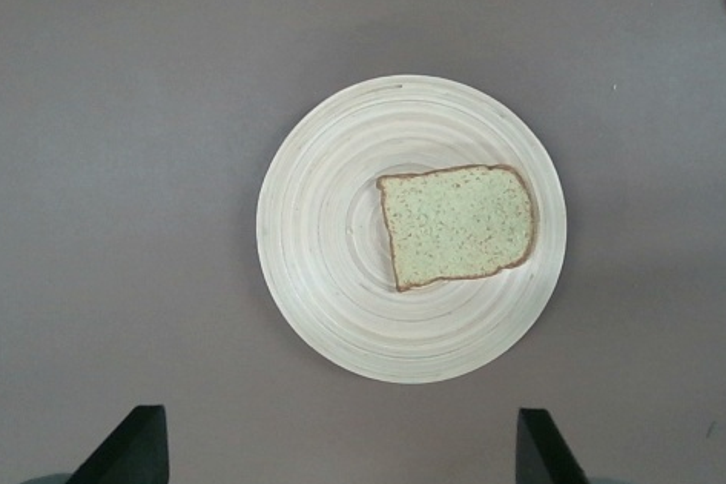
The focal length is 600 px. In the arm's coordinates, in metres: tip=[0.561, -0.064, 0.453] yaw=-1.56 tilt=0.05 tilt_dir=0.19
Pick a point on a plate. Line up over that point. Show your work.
Plate: pixel (324, 257)
Where the gripper would land: (374, 264)
Gap right in the picture ≈ -0.051 m
Gap up in the picture ≈ 0.009 m
Picture right, in the arm's axes = (cos(yaw), sin(yaw)) = (cos(-1.56), sin(-1.56)) = (0.011, -1.000)
Picture up, in the arm's axes = (-sin(yaw), cos(yaw)) = (1.000, 0.011)
Move = gap right · picture right + gap up · picture up = -0.051 · (0.011, -1.000) + 0.009 · (1.000, 0.011) = (0.008, 0.051) m
Target = tip + move = (0.561, -0.064) + (0.008, 0.051) = (0.569, -0.013) m
Length of the move = √(0.008² + 0.051²) = 0.052 m
Lined up before the move (within 0.02 m)? 0.052 ≥ 0.02, so no
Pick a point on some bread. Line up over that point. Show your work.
Bread: pixel (461, 223)
Where the gripper would land: (374, 264)
Gap right in the picture ≈ 0.086 m
Gap up in the picture ≈ 0.041 m
Picture right, in the arm's axes = (cos(yaw), sin(yaw)) = (cos(-1.56), sin(-1.56)) = (0.011, -1.000)
Picture up, in the arm's axes = (-sin(yaw), cos(yaw)) = (1.000, 0.011)
Move = gap right · picture right + gap up · picture up = 0.086 · (0.011, -1.000) + 0.041 · (1.000, 0.011) = (0.042, -0.086) m
Target = tip + move = (0.561, -0.064) + (0.042, -0.086) = (0.603, -0.150) m
Length of the move = √(0.042² + (-0.086)²) = 0.096 m
Lined up before the move (within 0.02 m)? 0.096 ≥ 0.02, so no
